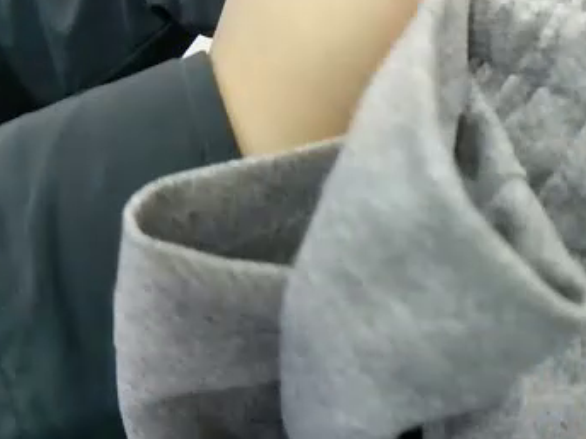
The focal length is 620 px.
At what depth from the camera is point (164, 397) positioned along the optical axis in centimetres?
7.9

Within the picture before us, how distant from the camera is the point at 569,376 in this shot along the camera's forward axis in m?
0.069

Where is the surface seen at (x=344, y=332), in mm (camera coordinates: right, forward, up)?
(6, 67, -12)

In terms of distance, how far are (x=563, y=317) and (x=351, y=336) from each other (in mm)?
23

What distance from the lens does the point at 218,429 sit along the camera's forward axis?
8.5 centimetres

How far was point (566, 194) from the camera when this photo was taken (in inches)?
2.67

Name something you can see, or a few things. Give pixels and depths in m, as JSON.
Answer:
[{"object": "grey fabric", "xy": [493, 296], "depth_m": 0.057}]

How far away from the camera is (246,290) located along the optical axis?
73 mm

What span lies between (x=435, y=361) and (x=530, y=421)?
0.019 metres

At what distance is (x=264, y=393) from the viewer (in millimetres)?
83

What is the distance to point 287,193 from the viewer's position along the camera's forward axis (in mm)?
78

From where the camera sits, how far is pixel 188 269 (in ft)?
0.231

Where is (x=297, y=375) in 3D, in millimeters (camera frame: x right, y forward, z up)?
(0, 75, -19)
